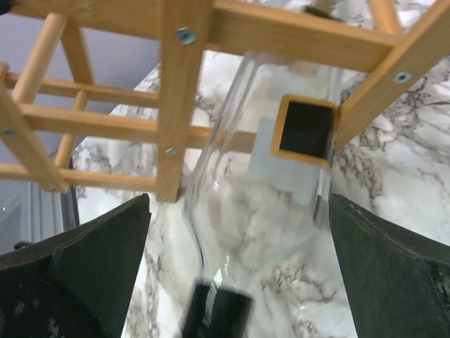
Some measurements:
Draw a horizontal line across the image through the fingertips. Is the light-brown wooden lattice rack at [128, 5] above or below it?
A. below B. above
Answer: B. above
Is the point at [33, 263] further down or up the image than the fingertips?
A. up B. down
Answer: B. down
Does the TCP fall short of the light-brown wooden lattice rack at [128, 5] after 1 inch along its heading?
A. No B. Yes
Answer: B. Yes
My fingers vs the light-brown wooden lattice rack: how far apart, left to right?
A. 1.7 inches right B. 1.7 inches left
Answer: B. 1.7 inches left
